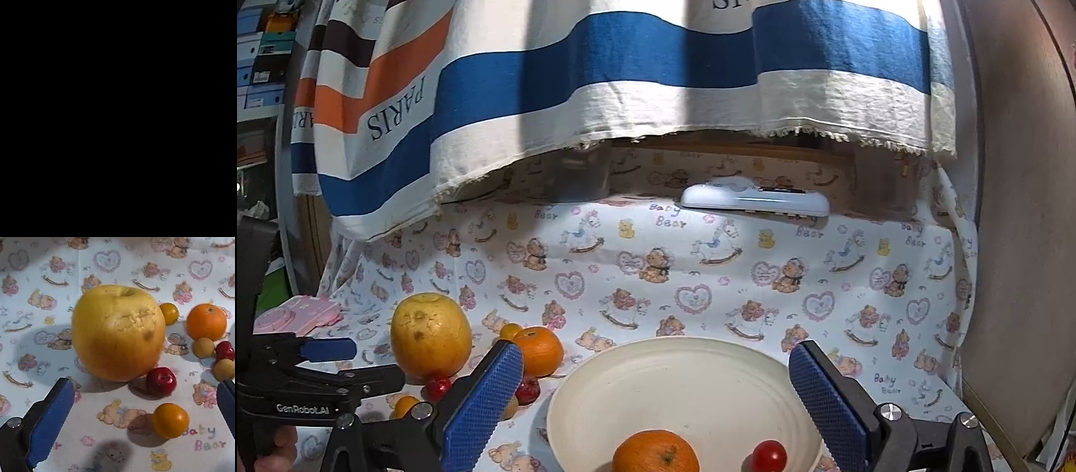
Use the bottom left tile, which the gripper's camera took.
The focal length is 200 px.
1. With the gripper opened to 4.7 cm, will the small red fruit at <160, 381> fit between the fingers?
yep
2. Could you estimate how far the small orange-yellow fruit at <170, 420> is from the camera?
roughly 13.2 cm
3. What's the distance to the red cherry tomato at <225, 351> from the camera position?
roughly 20.1 cm
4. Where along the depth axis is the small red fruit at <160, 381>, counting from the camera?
roughly 16.9 cm
